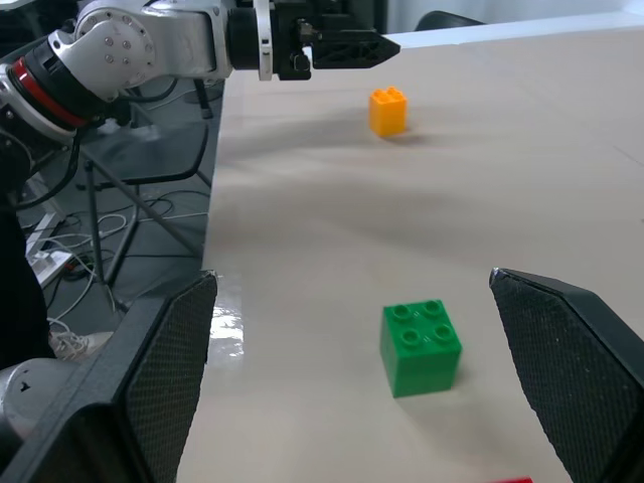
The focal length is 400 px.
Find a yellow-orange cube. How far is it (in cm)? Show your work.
Position in the image: (387, 105)
Opposite edges: (388, 88), (388, 135)
Apparent size = 135 − 88 = 47 px
Real size ≈ 5.0 cm
Distance = focal length × real size ÷ apparent size = 400 × 5.0 ÷ 47 = 42.6 cm
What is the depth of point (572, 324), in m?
0.071
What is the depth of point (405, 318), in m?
0.192
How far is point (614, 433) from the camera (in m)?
0.061
